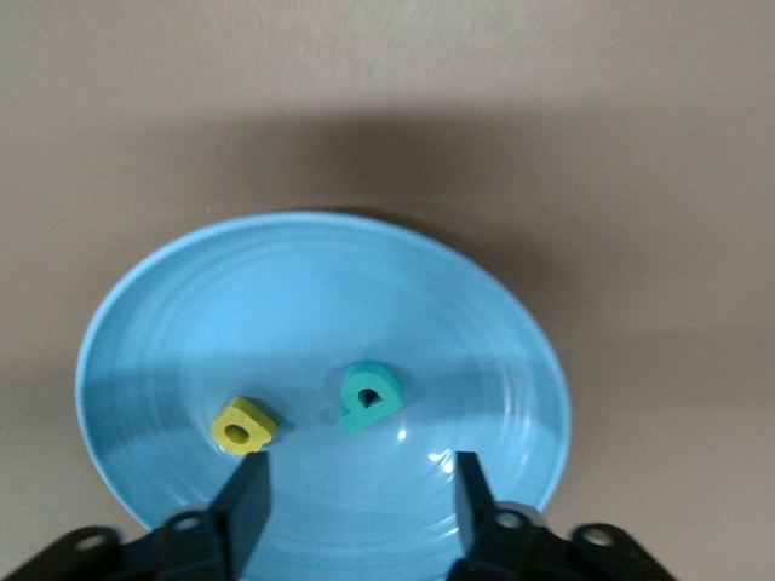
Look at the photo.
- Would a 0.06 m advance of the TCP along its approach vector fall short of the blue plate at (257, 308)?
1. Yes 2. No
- 2
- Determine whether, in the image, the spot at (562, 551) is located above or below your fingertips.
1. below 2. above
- 1
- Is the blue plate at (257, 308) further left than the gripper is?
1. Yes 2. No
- 1
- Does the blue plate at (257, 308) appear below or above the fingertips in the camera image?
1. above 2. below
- 1
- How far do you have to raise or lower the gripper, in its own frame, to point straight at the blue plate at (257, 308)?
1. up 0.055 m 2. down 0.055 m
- 1
